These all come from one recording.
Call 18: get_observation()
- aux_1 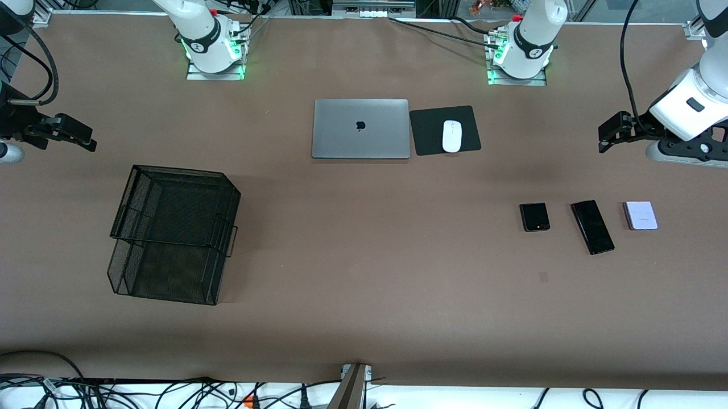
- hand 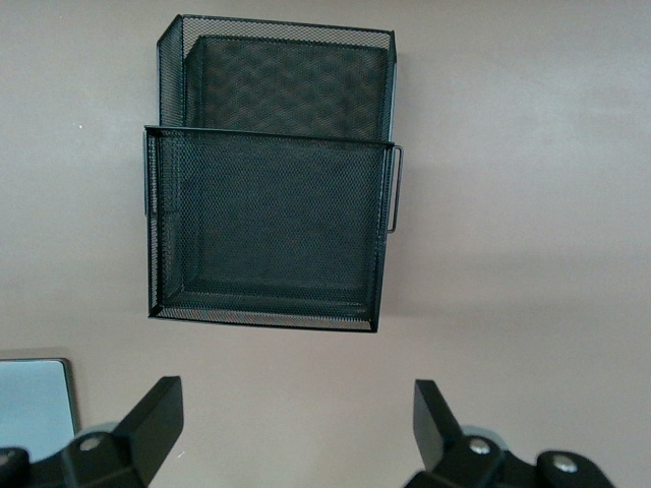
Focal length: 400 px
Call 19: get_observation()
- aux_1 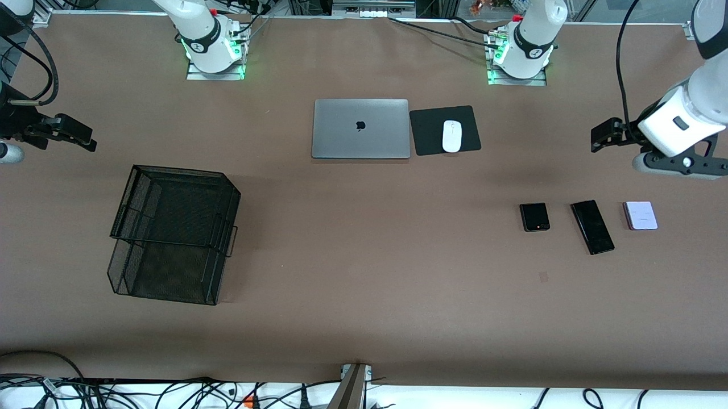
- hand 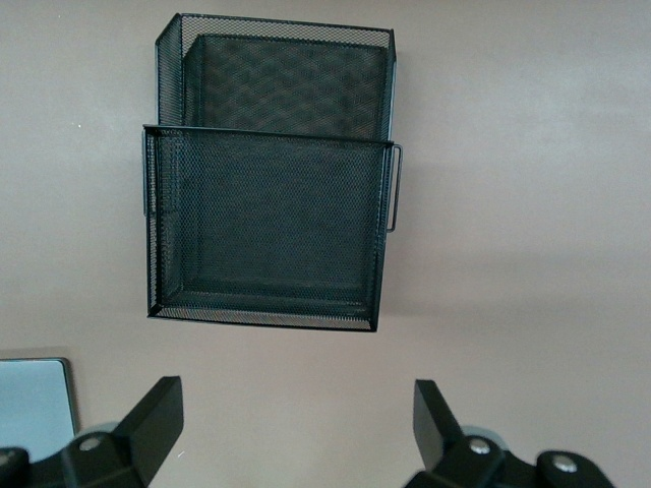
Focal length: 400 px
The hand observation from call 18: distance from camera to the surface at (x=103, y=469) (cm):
9.6
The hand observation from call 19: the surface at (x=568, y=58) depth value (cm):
51.6
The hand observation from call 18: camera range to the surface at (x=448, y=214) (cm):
55.3
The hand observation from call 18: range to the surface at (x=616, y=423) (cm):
60.8
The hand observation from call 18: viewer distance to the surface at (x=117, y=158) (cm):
53.8
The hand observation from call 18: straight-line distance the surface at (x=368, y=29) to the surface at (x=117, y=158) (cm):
37.2
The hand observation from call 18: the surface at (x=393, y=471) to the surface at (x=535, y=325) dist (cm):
32.0
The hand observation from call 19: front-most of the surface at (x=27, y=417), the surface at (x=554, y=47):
surface at (x=554, y=47)
